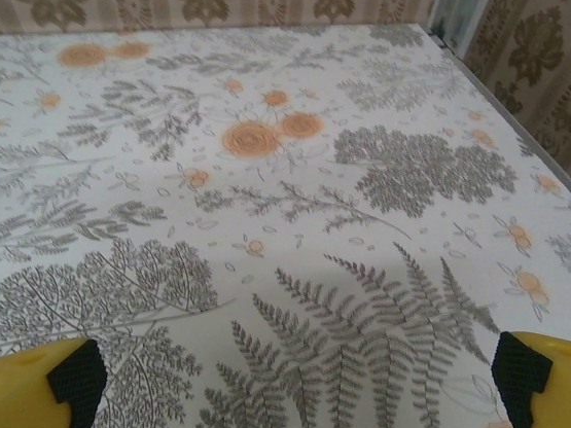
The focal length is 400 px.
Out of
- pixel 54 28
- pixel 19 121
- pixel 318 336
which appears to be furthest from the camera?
pixel 54 28

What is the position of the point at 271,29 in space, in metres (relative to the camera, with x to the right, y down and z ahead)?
(-0.014, -0.185, 0.397)

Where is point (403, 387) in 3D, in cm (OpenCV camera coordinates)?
(5.4, 7.9, 18.4)

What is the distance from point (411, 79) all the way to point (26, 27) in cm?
37.4

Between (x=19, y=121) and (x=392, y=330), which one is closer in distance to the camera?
(x=392, y=330)

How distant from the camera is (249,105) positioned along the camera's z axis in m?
0.313

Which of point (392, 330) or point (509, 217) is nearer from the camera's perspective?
point (392, 330)

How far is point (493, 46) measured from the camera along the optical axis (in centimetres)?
42.7

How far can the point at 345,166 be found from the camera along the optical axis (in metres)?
0.277

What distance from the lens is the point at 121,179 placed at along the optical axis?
0.255 metres

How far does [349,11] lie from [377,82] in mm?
151

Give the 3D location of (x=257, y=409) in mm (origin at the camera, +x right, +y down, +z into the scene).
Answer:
(-12, 84, 175)

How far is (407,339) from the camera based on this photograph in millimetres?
199

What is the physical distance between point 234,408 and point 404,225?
5.56 inches

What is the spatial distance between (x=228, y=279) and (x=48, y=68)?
253mm

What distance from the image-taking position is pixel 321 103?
32.2 cm

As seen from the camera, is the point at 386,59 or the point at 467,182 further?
the point at 386,59

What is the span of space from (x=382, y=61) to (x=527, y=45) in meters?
0.148

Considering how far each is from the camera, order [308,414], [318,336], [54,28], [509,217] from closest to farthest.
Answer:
[308,414] → [318,336] → [509,217] → [54,28]

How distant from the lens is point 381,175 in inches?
10.74

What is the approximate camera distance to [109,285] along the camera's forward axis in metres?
0.208

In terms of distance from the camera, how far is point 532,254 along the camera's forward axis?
23.8cm

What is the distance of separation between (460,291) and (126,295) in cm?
17.7
